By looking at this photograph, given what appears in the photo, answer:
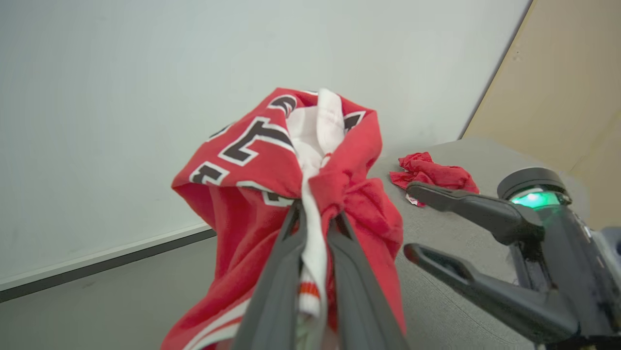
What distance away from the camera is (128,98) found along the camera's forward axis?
18.72 inches

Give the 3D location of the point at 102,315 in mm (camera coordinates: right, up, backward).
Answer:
(-510, -318, -551)

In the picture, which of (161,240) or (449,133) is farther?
(449,133)

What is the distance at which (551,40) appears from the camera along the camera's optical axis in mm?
1122

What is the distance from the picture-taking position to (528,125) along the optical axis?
50.80 inches

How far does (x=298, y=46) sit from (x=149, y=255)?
73.4 cm

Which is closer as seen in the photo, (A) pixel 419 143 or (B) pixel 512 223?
(B) pixel 512 223

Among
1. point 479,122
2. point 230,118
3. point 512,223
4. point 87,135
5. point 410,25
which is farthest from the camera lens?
point 479,122

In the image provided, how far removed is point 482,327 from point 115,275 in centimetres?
86.3

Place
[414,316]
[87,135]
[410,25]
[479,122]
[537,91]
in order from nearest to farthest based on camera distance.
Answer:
[414,316], [87,135], [410,25], [537,91], [479,122]

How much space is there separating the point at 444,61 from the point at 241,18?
927 millimetres

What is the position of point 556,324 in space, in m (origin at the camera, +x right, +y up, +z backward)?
(0.110, -0.062, -0.098)

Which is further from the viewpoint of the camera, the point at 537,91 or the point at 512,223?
the point at 537,91

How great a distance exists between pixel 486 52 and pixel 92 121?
1.66 metres

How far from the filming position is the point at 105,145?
0.49 meters

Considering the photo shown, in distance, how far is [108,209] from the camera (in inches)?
22.16

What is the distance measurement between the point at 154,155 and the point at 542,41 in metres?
1.82

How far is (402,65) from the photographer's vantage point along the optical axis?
892 mm

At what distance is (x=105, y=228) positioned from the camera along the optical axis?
0.58 m

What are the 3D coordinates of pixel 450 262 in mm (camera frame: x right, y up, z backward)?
(72, -40, -121)

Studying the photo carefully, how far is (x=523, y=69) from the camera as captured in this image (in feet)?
4.07

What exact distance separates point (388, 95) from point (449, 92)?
510mm

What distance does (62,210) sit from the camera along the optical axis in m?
0.50
